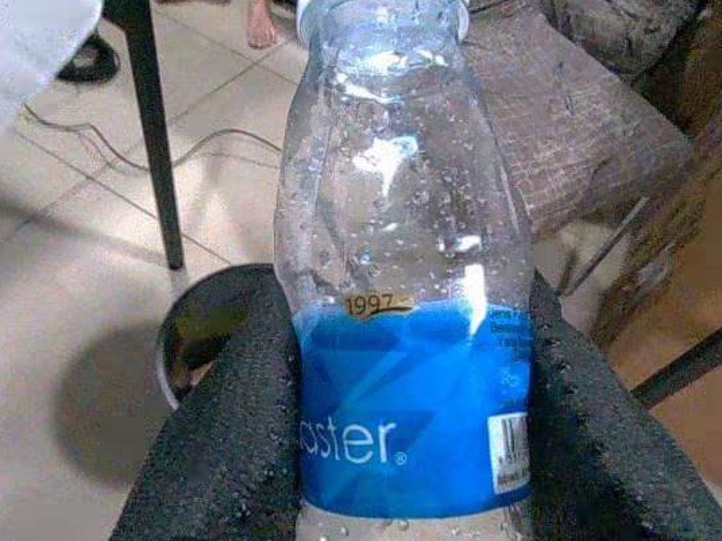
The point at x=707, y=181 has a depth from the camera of 938 millimetres.
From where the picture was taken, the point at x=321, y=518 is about 71 millimetres away.
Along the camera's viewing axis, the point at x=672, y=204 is 1042 millimetres out.
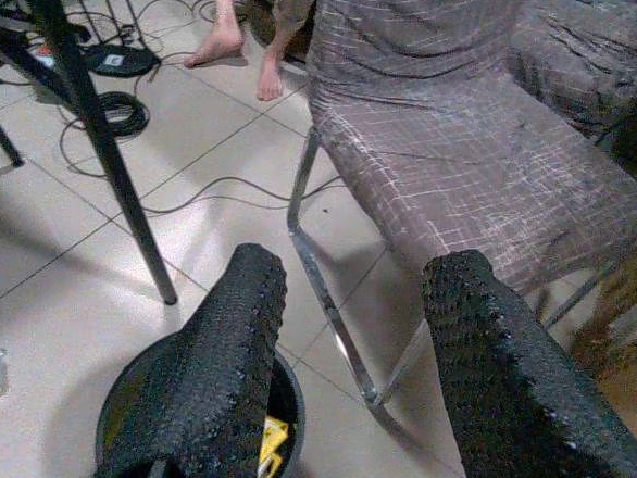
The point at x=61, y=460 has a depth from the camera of 713 millimetres.
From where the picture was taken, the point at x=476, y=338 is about 76 millimetres away.
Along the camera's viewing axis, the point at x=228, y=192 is 1068 millimetres out.
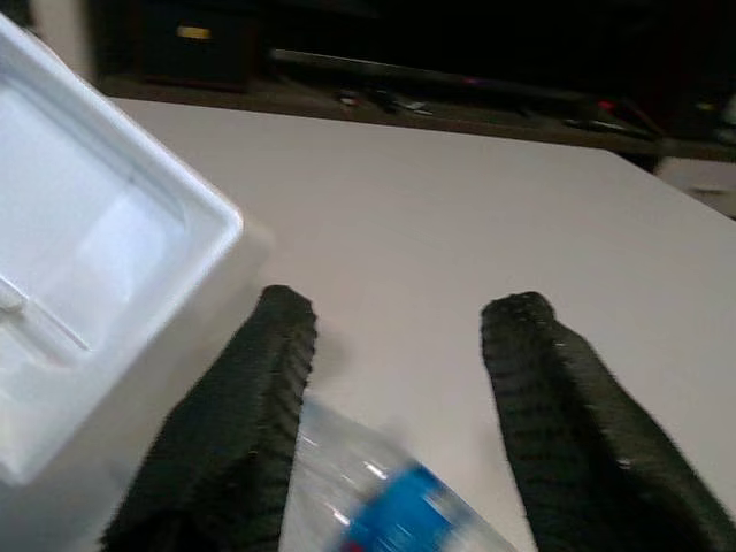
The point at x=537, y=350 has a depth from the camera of 77 millimetres.
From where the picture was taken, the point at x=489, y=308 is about 98 millimetres away.
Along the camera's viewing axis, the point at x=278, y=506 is 68 millimetres out.
